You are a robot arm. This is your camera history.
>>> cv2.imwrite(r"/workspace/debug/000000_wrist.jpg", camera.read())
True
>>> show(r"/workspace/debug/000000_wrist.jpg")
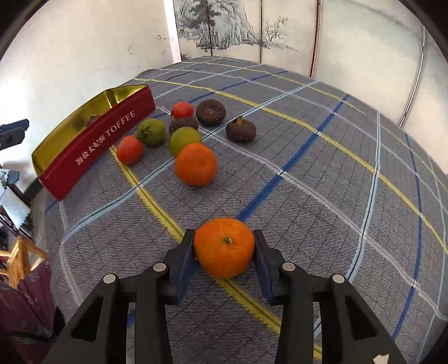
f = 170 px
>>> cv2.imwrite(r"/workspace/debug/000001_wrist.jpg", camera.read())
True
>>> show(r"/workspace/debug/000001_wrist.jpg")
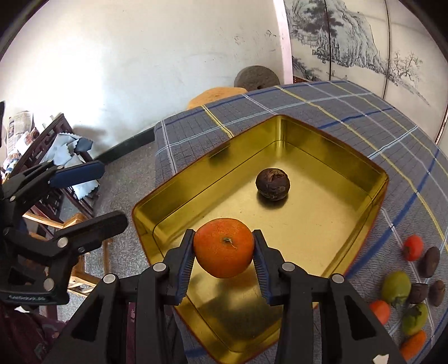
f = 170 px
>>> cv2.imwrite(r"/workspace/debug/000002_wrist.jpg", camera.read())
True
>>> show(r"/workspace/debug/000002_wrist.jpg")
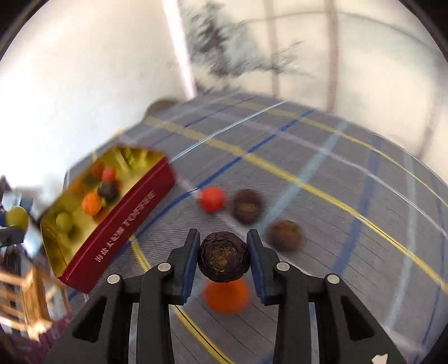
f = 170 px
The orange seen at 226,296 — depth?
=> about 11.8 cm
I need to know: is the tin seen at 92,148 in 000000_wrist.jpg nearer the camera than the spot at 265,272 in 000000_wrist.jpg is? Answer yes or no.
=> no
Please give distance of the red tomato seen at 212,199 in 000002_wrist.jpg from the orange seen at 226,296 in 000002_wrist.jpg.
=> about 10.9 cm
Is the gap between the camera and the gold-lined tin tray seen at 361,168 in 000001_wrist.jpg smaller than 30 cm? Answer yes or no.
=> yes
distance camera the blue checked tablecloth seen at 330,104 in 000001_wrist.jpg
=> about 31.7 cm
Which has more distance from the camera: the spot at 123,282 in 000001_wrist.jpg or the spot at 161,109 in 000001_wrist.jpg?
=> the spot at 161,109 in 000001_wrist.jpg
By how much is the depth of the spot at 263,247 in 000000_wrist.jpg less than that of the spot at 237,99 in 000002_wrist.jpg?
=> 43.7 cm
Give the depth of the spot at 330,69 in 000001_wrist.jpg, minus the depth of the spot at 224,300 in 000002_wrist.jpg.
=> 75.6 cm
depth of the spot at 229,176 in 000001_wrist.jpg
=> about 22.9 cm
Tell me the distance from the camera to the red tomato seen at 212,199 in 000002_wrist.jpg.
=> about 19.7 cm
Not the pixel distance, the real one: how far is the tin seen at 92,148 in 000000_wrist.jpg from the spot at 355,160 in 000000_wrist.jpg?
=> about 35.8 cm
